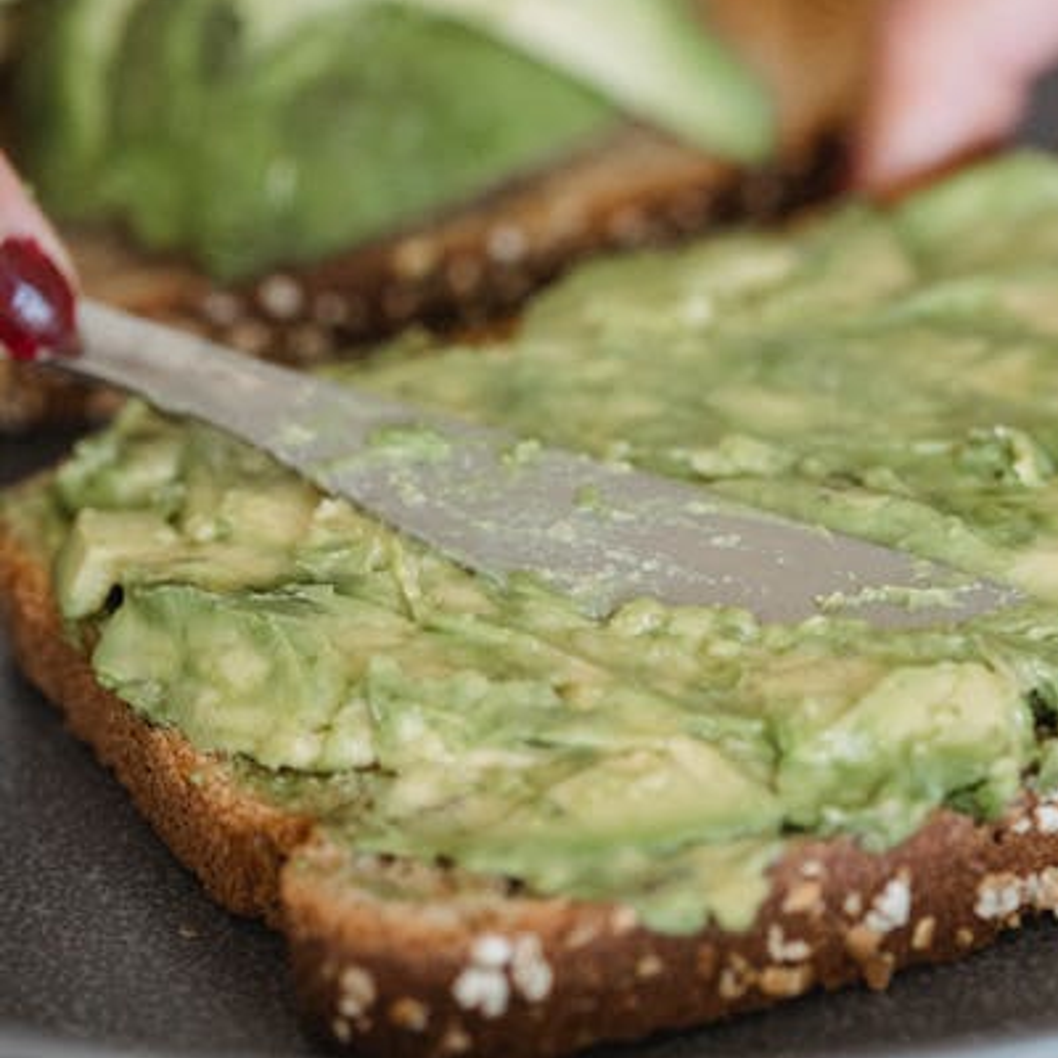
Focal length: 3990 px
Give the depth of the butter knife at (522, 490) relative to the camera.
a) 15.4 inches b) 7.5 inches c) 3.7 inches
a)
